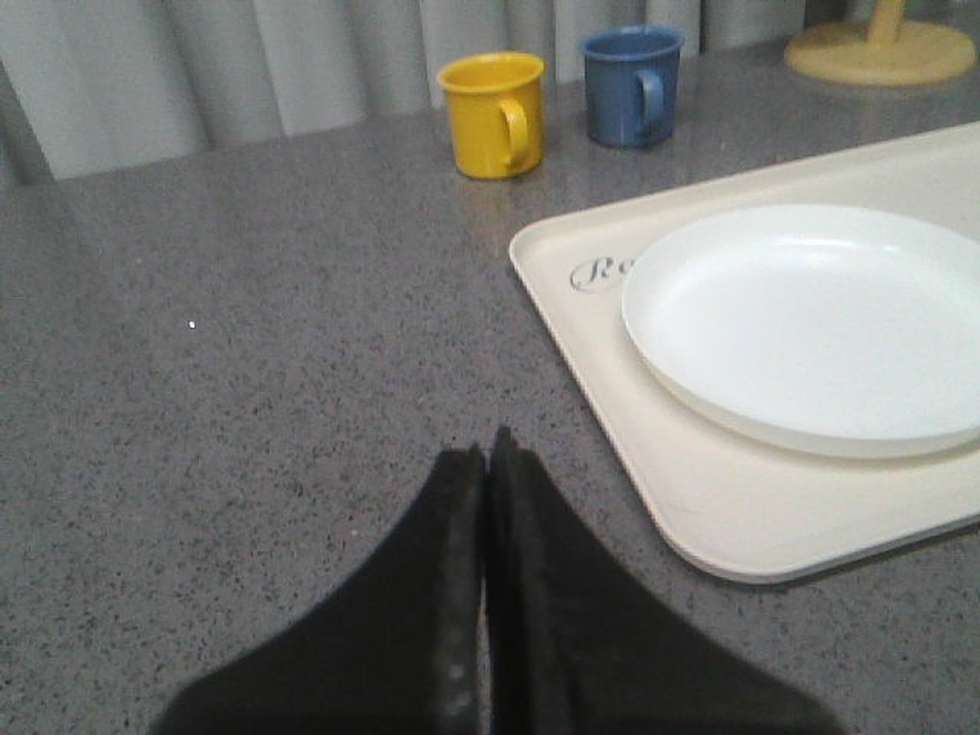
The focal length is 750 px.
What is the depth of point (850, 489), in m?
0.290
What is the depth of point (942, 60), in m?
0.639
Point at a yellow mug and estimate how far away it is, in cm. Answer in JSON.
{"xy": [492, 88], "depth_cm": 52.3}
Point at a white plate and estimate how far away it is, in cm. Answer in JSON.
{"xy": [815, 328], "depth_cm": 37.0}
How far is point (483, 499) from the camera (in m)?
0.111
